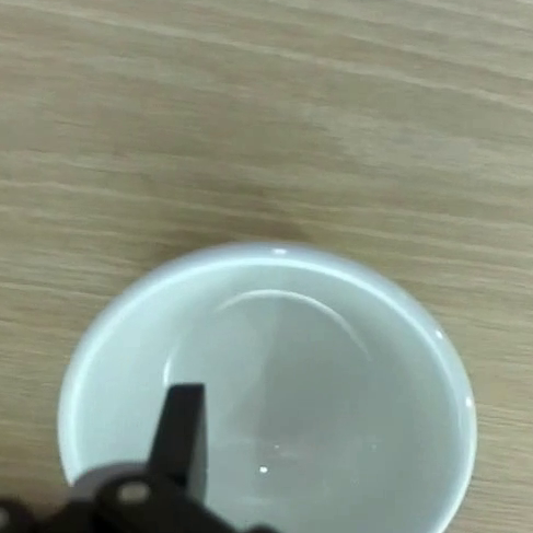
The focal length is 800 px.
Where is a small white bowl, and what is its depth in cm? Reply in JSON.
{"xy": [269, 322], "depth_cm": 30.3}
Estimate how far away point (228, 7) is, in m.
0.26
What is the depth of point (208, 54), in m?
0.27
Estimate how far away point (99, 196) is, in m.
0.29
